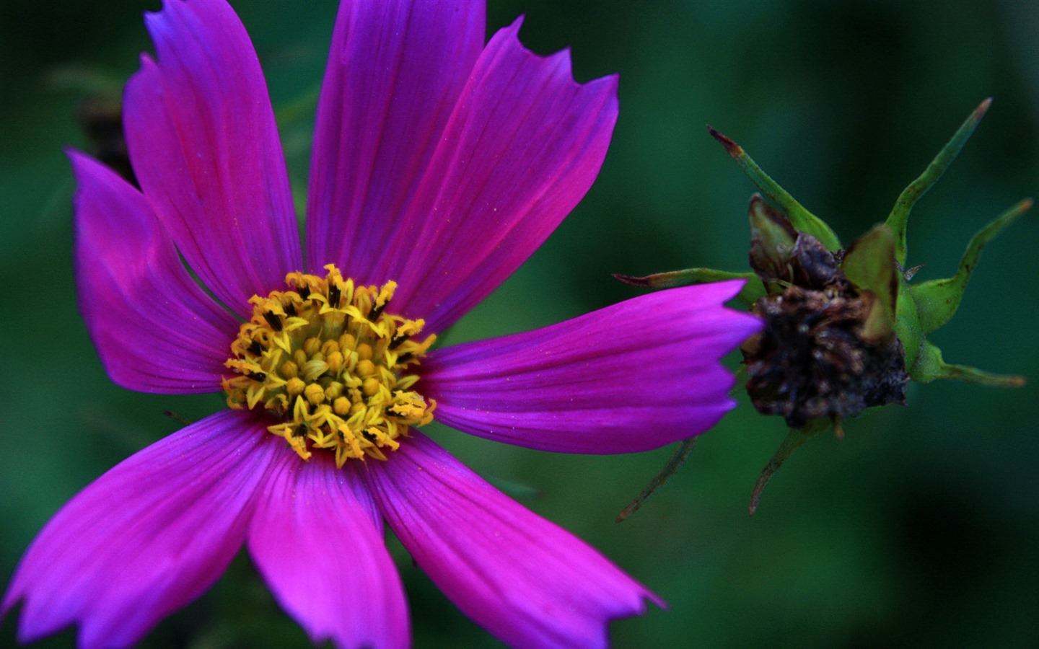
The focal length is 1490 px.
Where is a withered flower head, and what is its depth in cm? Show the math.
Pixel: (838, 308)
Edges: (623, 514), (988, 106)
Size in pixels = sqrt((988 - 623)^2 + (514 - 106)^2) = 547 px
Real size: about 3.5 cm
Depth = focal length * real size / size in pixels = 1490 * 3.5 / 547 = 9.5 cm
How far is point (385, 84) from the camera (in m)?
0.105
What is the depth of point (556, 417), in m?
0.105
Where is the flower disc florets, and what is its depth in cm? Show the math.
Pixel: (330, 365)
Edges: (247, 322), (431, 420)
Size in pixels = sqrt((431 - 247)^2 + (420 - 322)^2) = 208 px
Real size: about 1.5 cm
Depth = focal length * real size / size in pixels = 1490 * 1.5 / 208 = 10.7 cm
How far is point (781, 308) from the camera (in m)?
0.094
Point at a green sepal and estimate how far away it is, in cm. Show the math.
Pixel: (930, 181)
Edges: (895, 257), (988, 98)
Size in pixels = sqrt((988 - 895)^2 + (257 - 98)^2) = 184 px
Real size: about 1.2 cm
Depth = focal length * real size / size in pixels = 1490 * 1.2 / 184 = 9.7 cm
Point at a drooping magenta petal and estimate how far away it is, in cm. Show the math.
Pixel: (599, 375)
Edges: (436, 406), (757, 328)
Size in pixels = sqrt((757 - 436)^2 + (406 - 328)^2) = 330 px
Real size: about 2.3 cm
Depth = focal length * real size / size in pixels = 1490 * 2.3 / 330 = 10.4 cm
